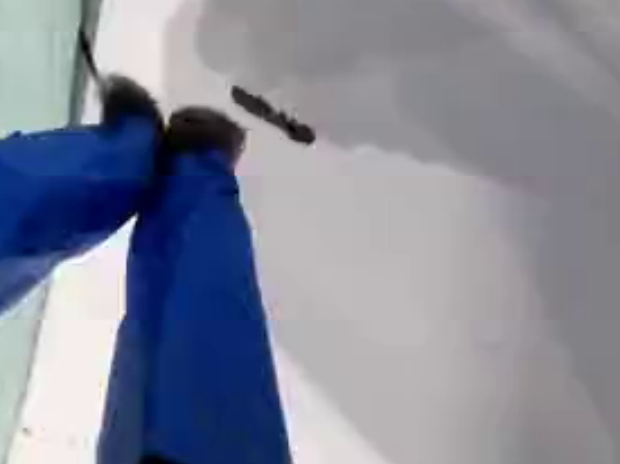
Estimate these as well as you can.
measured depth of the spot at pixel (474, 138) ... 15.0 cm.
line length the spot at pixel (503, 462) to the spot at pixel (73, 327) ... 10.2 cm.
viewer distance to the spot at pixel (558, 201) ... 14.5 cm.
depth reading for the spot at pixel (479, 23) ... 14.4 cm.
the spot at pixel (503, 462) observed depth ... 16.5 cm.
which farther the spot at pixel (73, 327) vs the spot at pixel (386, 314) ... The spot at pixel (73, 327).
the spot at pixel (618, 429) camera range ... 15.0 cm.
